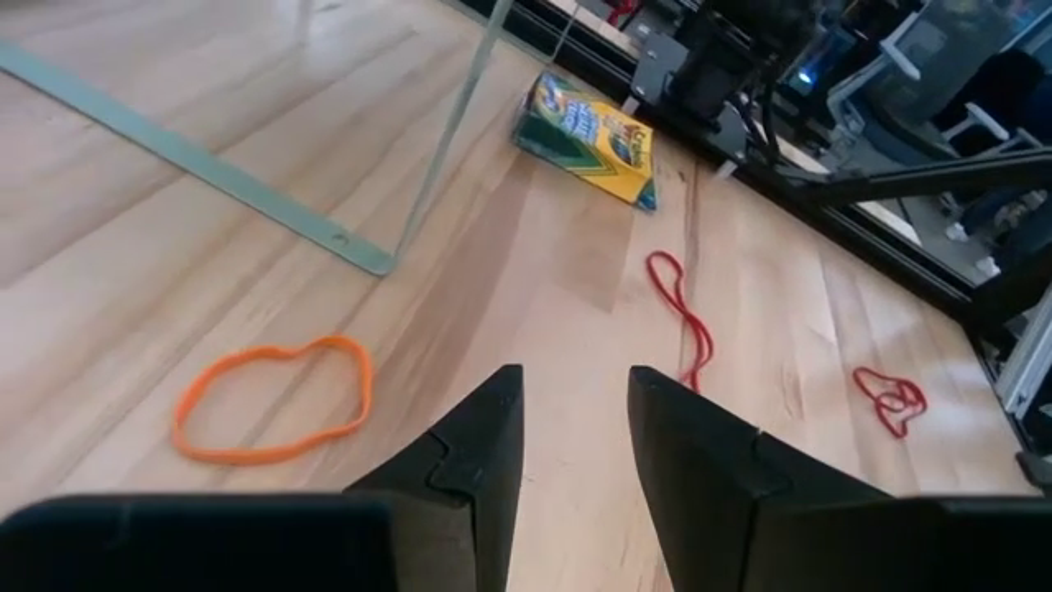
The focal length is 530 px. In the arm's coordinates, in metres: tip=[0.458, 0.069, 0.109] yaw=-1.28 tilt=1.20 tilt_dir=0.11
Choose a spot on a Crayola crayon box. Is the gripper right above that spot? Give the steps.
Crayola crayon box: pixel (571, 130)
Where the gripper would land: (433, 572)
Gap right in the picture ≈ 0.049 m
Gap up in the picture ≈ 0.284 m
Picture right, in the arm's axes = (cos(yaw), sin(yaw)) = (cos(-1.28), sin(-1.28)) = (0.287, -0.958)
Picture up, in the arm's axes = (-sin(yaw), cos(yaw)) = (0.958, 0.287)
Move = gap right × picture right + gap up × picture up = 0.049 × (0.287, -0.958) + 0.284 × (0.958, 0.287) = (0.286, 0.035) m
Target = tip + move = (0.458, 0.069) + (0.286, 0.035) = (0.744, 0.104) m
Length of the move = √(0.286² + 0.035²) = 0.288 m
Lined up (within 0.02 m)? 0.288 ≥ 0.02, so no
